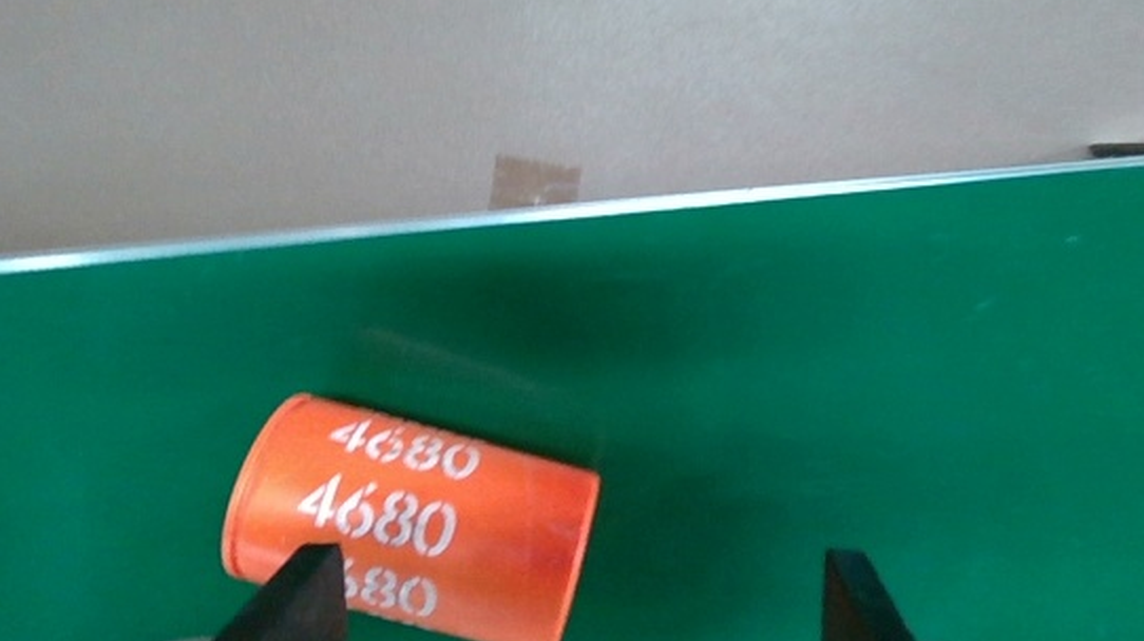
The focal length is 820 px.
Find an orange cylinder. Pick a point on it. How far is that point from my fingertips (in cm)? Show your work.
Where the fingertips would meet: at (591, 570), depth ≈ 16.4 cm
Orange cylinder: at (412, 523), depth ≈ 19.1 cm
Ahead = object depth − fingertip depth = 19.1 − 16.4 = 2.7 cm
Right of the fingertips ≈ -4.4 cm
Down from the fingertips ≈ -0.1 cm
Total distance = √(ahead² + right² + down²) = √(2.7² + (-4.4)² + (-0.1)²) = 5.2 cm
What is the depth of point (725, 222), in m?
0.21
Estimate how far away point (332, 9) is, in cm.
27.0
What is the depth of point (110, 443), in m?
0.22
